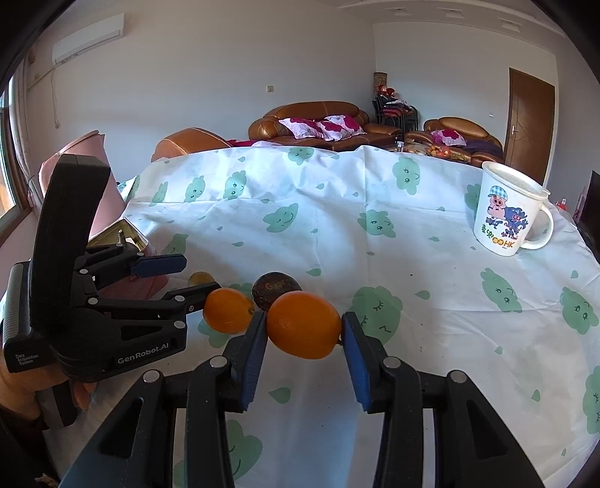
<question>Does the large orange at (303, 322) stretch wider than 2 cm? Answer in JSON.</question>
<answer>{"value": true}</answer>
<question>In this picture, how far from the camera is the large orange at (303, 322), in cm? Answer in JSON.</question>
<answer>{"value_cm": 10.5}</answer>
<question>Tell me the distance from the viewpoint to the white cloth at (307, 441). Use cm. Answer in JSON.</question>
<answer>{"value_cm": 10.3}</answer>
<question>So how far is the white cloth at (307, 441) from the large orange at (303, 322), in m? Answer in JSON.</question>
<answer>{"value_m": 0.076}</answer>
